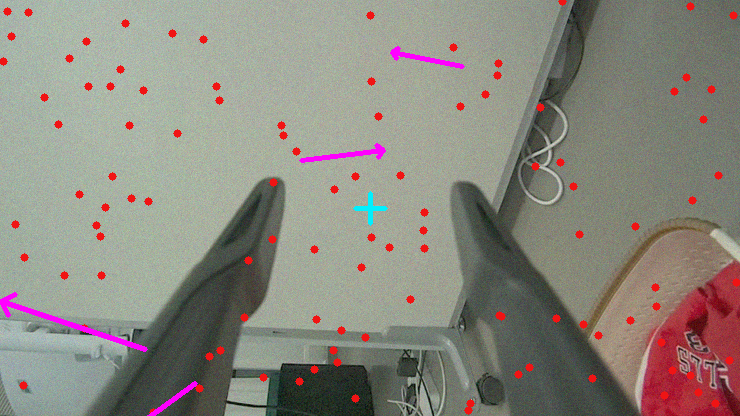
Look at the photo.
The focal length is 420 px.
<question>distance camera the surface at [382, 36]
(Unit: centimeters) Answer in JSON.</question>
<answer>{"estimate_cm": 67}</answer>
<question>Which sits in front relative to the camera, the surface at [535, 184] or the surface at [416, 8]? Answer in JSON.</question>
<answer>{"estimate": "surface at [416, 8]"}</answer>
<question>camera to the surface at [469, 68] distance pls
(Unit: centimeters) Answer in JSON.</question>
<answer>{"estimate_cm": 72}</answer>
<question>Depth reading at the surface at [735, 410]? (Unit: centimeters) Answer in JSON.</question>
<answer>{"estimate_cm": 38}</answer>
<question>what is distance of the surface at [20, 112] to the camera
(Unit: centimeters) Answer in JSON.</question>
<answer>{"estimate_cm": 67}</answer>
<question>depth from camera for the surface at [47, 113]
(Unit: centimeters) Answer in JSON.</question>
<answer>{"estimate_cm": 68}</answer>
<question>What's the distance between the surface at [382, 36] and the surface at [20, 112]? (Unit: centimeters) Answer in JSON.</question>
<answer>{"estimate_cm": 62}</answer>
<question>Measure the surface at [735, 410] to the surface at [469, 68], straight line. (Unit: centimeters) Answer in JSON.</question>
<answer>{"estimate_cm": 57}</answer>
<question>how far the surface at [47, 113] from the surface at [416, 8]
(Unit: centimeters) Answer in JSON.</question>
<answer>{"estimate_cm": 64}</answer>
